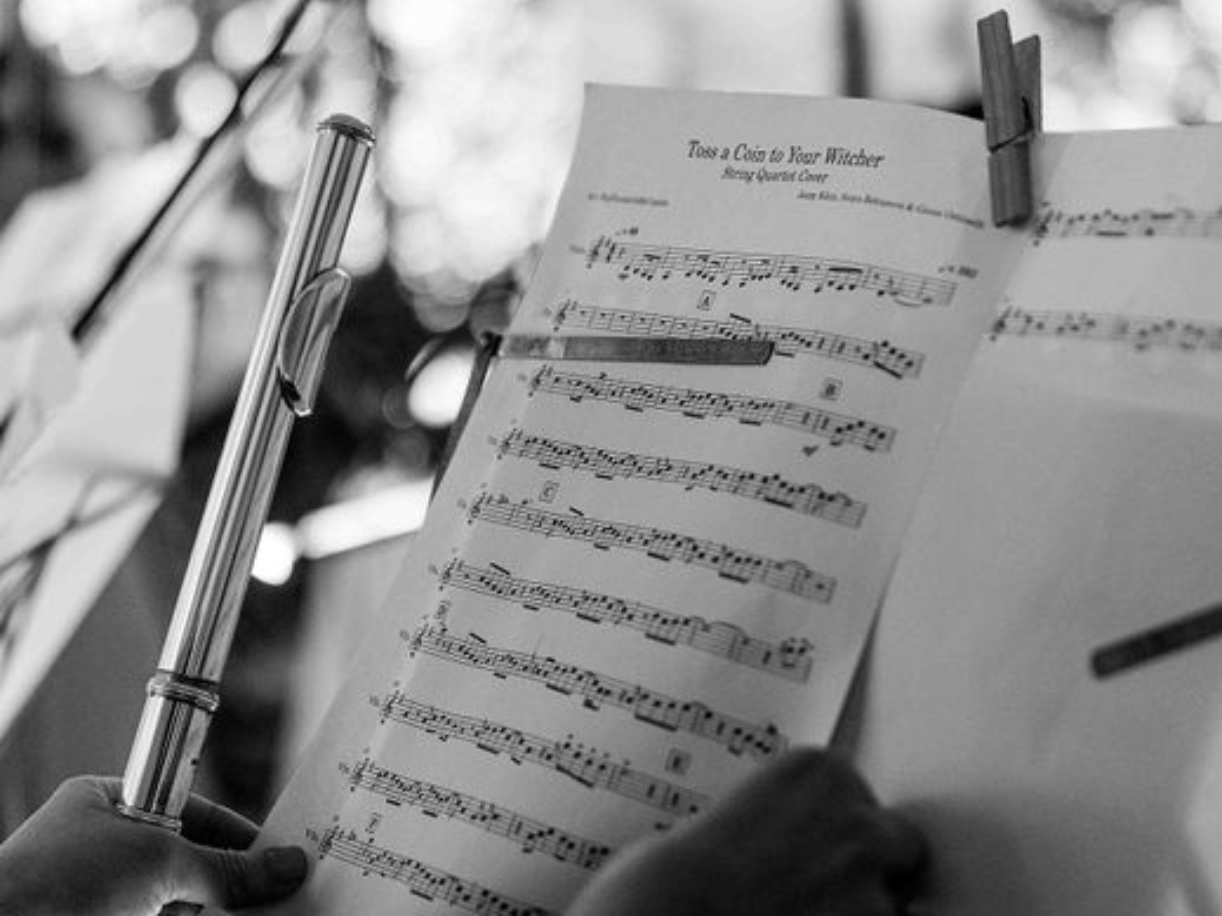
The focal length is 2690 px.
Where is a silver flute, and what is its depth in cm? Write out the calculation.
Pixel: (248, 476)
Opposite edges: (142, 815), (354, 123)
Apparent span = √((354 - 142)² + (815 - 123)²) = 724 px
Physical span ≈ 25.4 cm
Distance = focal length · physical span / apparent span = 2690 · 25.4 / 724 = 94.4 cm
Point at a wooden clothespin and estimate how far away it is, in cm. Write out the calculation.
Pixel: (1008, 116)
Opposite edges: (1001, 10), (1013, 224)
Apparent span = √((1013 - 1001)² + (224 - 10)²) = 214 px
Physical span ≈ 7.1 cm
Distance = focal length · physical span / apparent span = 2690 · 7.1 / 214 = 89.2 cm
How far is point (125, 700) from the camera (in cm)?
130.3
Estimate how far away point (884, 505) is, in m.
0.868
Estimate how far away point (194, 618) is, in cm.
93.5
